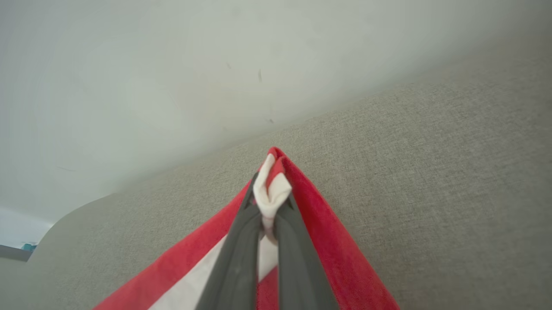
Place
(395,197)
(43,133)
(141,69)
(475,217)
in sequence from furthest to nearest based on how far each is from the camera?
(43,133)
(141,69)
(395,197)
(475,217)

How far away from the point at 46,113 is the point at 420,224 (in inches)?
21.00

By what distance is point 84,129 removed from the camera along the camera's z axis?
37.2cm

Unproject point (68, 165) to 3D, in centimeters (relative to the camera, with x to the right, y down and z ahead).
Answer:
(-45.6, 2.6, 45.6)

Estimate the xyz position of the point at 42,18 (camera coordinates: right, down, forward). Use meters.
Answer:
(-0.275, -0.160, 0.234)

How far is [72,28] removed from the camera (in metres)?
0.243

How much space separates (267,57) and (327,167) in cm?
16.8

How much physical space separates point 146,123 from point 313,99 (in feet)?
0.922

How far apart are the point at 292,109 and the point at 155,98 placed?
0.690 feet

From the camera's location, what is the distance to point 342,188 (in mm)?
176

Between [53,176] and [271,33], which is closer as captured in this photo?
[271,33]

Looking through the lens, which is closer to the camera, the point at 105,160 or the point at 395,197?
the point at 395,197

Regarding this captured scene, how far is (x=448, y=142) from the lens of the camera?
0.160 m

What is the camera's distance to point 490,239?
0.115 metres

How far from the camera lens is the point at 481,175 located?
0.448 feet

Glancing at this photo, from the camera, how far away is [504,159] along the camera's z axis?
0.136 meters

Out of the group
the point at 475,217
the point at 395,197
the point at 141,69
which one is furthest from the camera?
the point at 141,69

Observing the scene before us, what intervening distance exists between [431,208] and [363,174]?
5.2cm

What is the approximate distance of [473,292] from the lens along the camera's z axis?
0.105 m

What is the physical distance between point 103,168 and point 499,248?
0.616 metres

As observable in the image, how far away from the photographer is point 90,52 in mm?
267

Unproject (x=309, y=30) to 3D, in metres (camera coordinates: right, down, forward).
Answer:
(0.041, -0.145, 0.249)

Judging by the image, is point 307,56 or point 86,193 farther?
point 86,193
